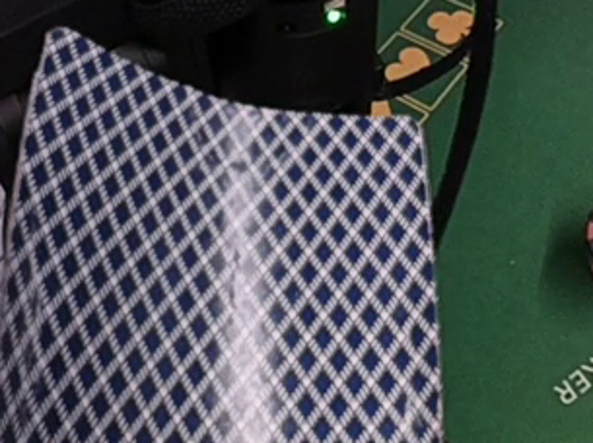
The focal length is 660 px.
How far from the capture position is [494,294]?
325mm

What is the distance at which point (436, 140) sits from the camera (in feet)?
1.229

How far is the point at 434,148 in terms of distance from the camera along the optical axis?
372mm

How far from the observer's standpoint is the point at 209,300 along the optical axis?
80 mm

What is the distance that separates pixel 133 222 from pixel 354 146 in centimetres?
3.5

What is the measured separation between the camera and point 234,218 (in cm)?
8.5

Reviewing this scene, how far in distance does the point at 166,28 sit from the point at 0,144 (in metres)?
0.050

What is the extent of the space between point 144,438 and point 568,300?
28.9 cm

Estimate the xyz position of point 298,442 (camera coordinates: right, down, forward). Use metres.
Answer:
(0.000, 0.026, 0.076)

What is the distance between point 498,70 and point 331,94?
236 mm

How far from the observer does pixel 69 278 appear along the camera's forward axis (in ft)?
0.245

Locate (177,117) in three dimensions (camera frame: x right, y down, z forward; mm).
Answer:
(-16, -14, 88)

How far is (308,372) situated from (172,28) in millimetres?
101

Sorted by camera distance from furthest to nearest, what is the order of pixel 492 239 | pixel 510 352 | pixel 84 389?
pixel 492 239
pixel 510 352
pixel 84 389

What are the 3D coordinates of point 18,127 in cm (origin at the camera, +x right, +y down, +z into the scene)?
(-6.7, -2.2, 15.0)

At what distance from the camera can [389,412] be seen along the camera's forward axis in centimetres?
8.1

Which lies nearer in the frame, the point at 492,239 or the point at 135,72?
the point at 135,72

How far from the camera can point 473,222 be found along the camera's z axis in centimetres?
34.5

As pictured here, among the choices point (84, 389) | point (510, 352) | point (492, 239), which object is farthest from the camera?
point (492, 239)

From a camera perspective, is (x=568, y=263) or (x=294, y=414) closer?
(x=294, y=414)

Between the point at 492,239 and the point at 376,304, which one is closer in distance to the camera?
the point at 376,304

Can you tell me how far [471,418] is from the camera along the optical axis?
0.978 ft

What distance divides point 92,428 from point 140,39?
0.365 ft
